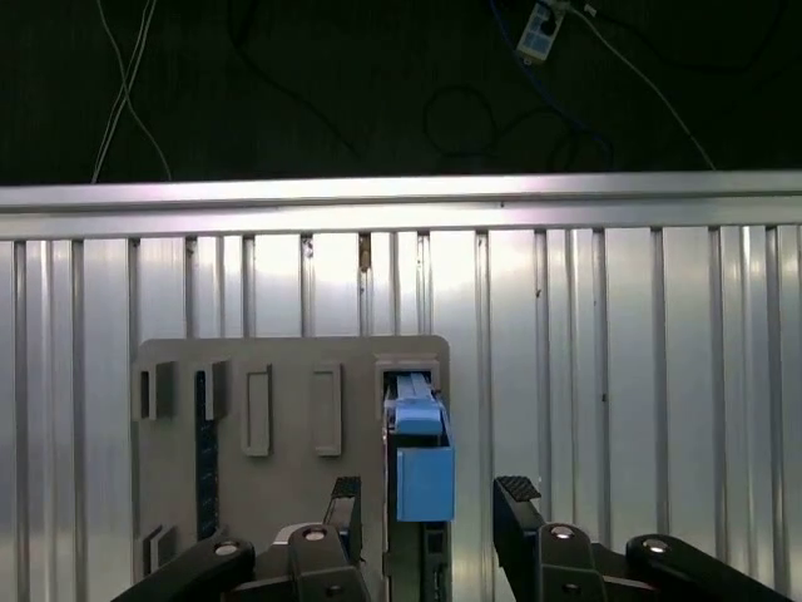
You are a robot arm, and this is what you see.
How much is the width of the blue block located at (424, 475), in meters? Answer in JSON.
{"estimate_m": 0.020}
